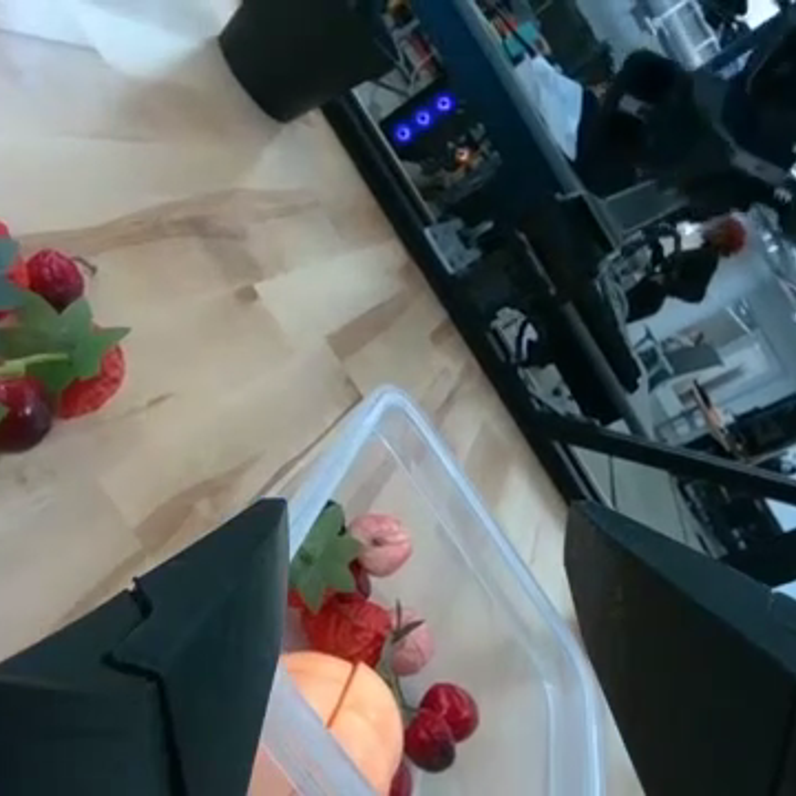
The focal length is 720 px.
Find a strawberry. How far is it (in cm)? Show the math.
Pixel: (350, 626)
Edges: (301, 612), (385, 638)
Span in pixels = √((385 − 301)² + (638 − 612)²) = 88 px
True span ≈ 3.4 cm
Distance from the camera = focal length × true span / span in pixels = 720 × 3.4 / 88 = 27.8 cm
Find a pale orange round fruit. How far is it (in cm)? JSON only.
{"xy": [346, 693], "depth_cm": 21.2}
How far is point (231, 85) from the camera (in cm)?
50.6
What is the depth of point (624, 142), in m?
0.447
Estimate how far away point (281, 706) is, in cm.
16.2
